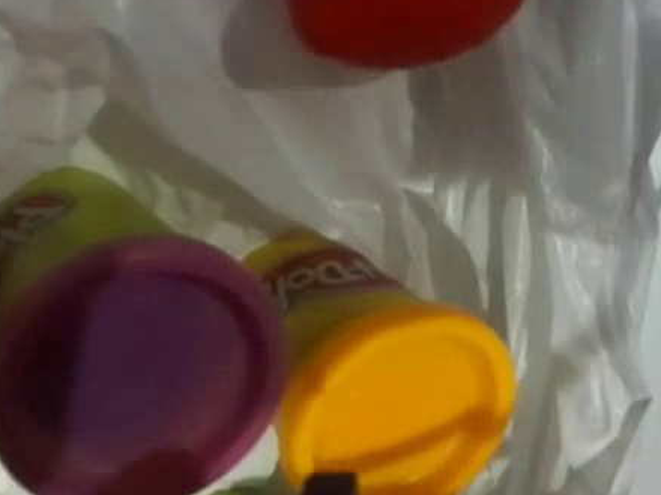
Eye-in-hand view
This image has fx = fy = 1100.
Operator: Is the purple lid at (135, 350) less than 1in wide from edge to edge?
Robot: No
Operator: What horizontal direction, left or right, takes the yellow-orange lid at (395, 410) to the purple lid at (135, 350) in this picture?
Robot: left
